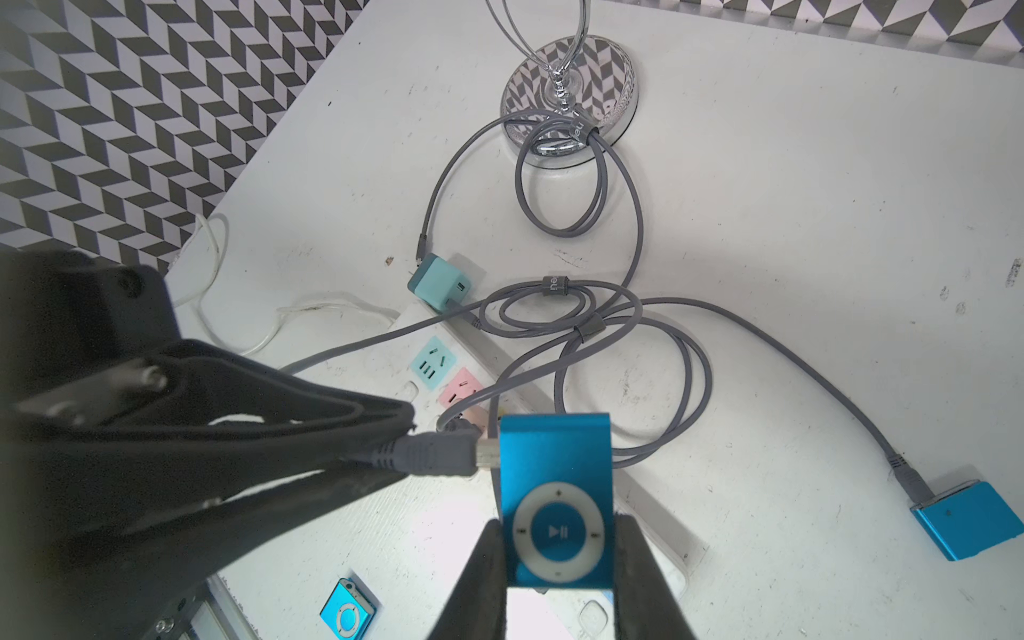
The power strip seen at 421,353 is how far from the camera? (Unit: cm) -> Approx. 31 cm.
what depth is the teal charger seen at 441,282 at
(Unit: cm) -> Approx. 33 cm.
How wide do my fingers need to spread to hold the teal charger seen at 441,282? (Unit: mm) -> Approx. 53 mm.
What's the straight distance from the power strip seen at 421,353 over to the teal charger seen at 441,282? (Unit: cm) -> Approx. 7 cm.
